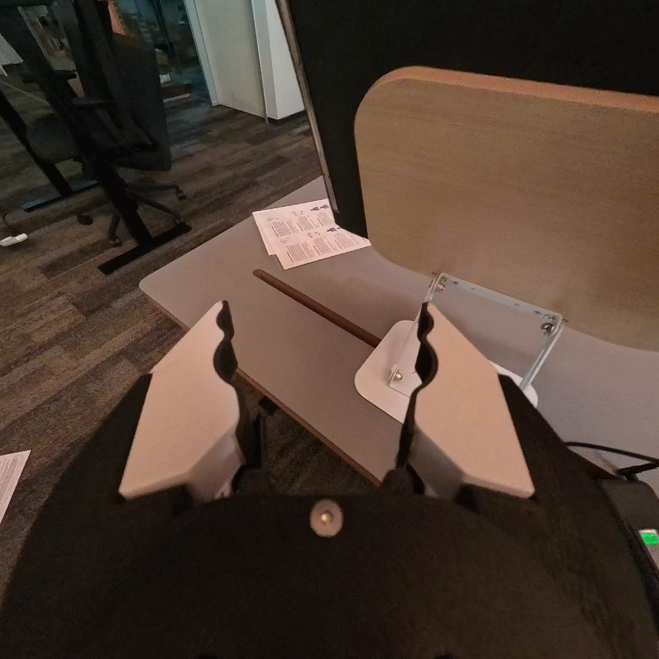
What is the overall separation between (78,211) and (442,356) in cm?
268.8

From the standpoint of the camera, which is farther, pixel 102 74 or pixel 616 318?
pixel 102 74

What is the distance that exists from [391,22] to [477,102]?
67 millimetres

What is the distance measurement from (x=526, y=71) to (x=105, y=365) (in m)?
1.544

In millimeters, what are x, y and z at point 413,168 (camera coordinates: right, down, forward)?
(69, -133, 228)

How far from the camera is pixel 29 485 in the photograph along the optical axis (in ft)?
3.041

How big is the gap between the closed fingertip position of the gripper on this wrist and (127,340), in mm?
1478

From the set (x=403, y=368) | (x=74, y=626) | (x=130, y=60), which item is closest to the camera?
(x=74, y=626)

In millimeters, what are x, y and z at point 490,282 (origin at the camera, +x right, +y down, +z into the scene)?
(185, -54, 318)

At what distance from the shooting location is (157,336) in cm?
130.8

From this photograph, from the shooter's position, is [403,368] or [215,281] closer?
[403,368]

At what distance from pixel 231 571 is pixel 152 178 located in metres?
2.921

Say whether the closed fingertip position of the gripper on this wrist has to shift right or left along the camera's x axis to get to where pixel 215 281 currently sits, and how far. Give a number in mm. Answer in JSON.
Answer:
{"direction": "left", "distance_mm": 221}

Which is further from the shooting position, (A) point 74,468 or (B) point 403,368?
(B) point 403,368

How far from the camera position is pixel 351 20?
167 millimetres

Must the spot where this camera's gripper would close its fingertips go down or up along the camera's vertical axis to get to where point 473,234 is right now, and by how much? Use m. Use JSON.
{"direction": "up", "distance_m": 0.075}

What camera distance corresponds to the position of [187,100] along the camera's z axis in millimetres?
3496

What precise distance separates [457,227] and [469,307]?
273 millimetres

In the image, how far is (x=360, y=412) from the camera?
380 millimetres

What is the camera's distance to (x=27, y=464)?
3.168 feet

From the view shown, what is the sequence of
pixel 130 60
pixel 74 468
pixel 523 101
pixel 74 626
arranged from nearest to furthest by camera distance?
pixel 74 626, pixel 74 468, pixel 523 101, pixel 130 60

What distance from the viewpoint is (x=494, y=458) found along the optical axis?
6.4cm

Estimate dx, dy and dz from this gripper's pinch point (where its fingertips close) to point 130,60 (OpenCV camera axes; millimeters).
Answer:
(-1393, -1865, 1780)

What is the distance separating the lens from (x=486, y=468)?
0.062 metres

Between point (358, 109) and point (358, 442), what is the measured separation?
1.128ft

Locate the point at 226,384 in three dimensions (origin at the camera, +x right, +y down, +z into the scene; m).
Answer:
(-0.031, 0.017, 0.083)

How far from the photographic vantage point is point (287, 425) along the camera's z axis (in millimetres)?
1064
